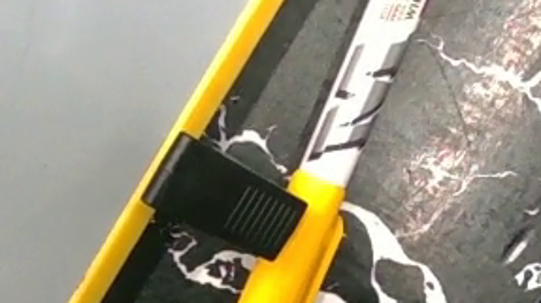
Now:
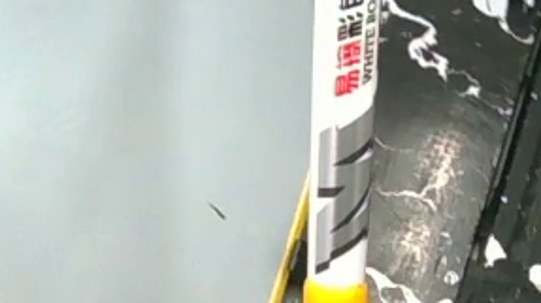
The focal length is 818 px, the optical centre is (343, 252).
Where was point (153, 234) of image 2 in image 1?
out of view
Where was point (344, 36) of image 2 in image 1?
moved
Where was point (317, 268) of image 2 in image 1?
moved
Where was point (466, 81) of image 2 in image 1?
out of view
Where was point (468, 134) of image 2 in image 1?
out of view
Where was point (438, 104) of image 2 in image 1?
out of view
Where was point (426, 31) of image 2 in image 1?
out of view
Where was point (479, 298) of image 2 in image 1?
out of view
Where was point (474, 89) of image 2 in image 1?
out of view
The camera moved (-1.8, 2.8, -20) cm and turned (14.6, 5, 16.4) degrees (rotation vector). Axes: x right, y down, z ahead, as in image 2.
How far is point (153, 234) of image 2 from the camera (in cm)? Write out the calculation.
Match in image 1: out of view, so can't triangulate
Estimated depth ≈ 26.4 cm
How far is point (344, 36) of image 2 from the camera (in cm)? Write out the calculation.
Match in image 1: it moved, so can't triangulate
Estimated depth ≈ 12.3 cm
